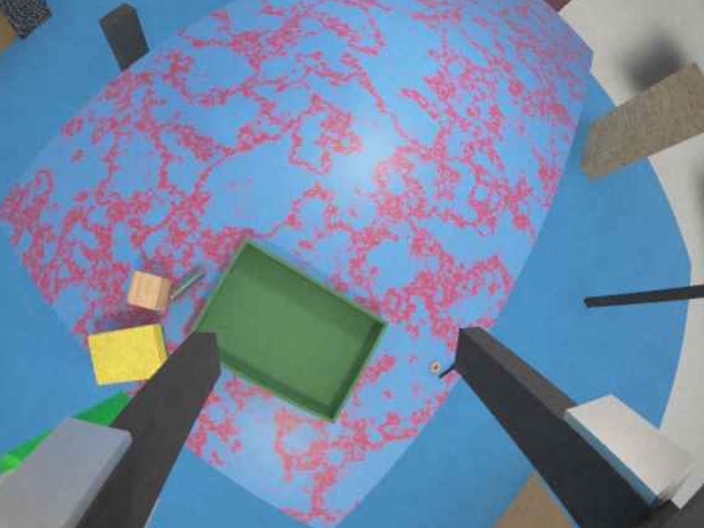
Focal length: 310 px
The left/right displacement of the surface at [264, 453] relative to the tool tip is 79 mm to the left.
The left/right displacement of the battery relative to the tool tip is 163 mm to the left.
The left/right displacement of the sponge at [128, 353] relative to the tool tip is 225 mm to the left.
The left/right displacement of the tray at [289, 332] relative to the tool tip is 42 mm to the left.
